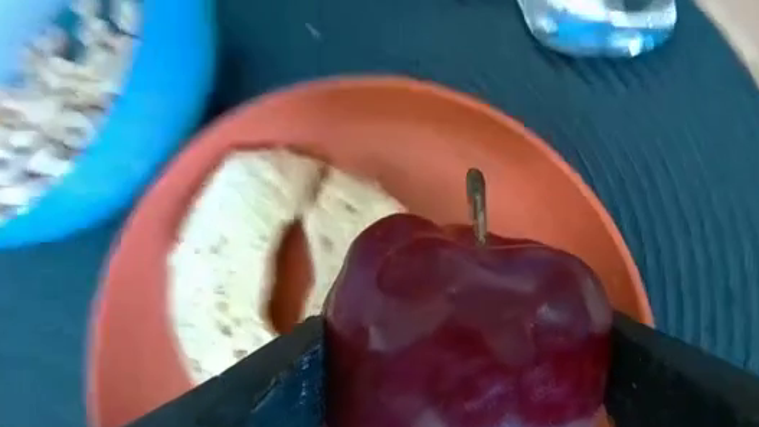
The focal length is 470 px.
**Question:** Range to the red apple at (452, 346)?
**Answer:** 3.1 inches

